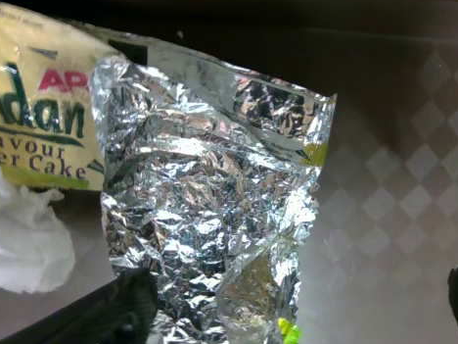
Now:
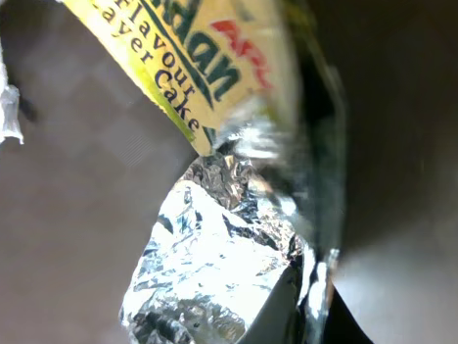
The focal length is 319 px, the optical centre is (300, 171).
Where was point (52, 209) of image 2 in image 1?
out of view
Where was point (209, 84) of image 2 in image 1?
moved
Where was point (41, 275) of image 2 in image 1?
out of view
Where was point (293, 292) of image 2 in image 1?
on the gripper
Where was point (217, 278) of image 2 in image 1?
out of view
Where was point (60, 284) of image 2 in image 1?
out of view
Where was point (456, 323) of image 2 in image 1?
out of view
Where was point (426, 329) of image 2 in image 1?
out of view
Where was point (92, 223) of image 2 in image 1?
out of view
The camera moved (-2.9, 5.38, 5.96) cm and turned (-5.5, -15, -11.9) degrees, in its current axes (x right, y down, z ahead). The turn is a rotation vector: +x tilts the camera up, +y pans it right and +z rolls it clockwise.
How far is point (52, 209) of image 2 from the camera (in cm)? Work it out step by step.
In image 1: out of view, so can't triangulate
Depth ≈ 9.9 cm
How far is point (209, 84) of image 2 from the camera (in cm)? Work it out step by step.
In image 1: it moved, so can't triangulate
Depth ≈ 8.0 cm
